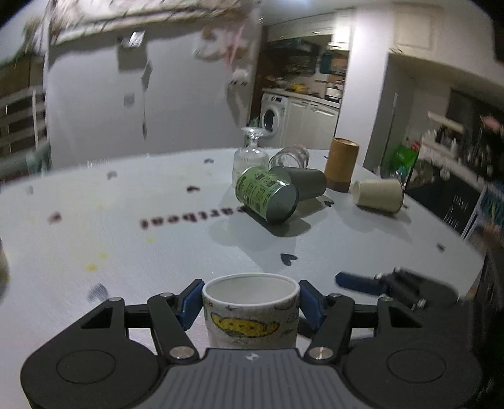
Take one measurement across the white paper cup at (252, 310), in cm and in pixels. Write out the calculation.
Real size ≈ 5.0 cm
Edges: (203, 310), (299, 310)
Size in pixels = 299 − 203 = 96 px
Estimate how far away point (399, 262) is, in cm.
32.8
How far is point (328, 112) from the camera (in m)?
1.928
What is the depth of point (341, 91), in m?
1.751
